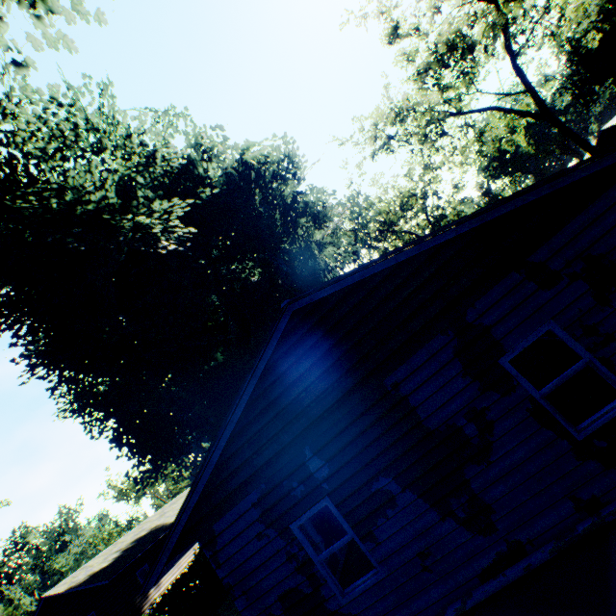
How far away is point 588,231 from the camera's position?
16.0 ft

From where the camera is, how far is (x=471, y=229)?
16.4 ft

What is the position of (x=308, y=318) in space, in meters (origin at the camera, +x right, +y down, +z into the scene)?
(0.01, 0.20, 6.21)

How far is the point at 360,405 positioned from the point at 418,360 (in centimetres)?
136

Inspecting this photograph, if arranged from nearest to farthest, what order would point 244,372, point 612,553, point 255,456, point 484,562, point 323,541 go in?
point 612,553, point 484,562, point 255,456, point 323,541, point 244,372

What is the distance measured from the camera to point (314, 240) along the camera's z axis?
20297mm

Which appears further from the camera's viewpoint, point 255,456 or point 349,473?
point 255,456

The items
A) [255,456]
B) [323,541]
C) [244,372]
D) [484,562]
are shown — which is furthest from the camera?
[244,372]

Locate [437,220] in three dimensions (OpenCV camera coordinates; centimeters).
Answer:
(1571, -1057, 3738)

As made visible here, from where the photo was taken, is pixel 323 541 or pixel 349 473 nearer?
pixel 349 473

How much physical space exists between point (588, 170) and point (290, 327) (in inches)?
212

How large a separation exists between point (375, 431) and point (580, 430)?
3145 millimetres

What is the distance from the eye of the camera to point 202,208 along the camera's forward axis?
58.7 feet

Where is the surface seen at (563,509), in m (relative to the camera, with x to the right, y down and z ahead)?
(3.95, 3.12, 4.77)

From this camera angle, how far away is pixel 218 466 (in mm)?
6652

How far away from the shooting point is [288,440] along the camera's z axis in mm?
6203

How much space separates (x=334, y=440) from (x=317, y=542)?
212 inches

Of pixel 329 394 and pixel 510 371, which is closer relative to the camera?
pixel 510 371

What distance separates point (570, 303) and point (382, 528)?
4.98m

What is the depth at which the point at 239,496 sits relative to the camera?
6.46m

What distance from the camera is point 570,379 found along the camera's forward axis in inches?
335

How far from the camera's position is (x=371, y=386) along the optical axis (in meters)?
5.76

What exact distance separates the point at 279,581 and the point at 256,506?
1.44 metres
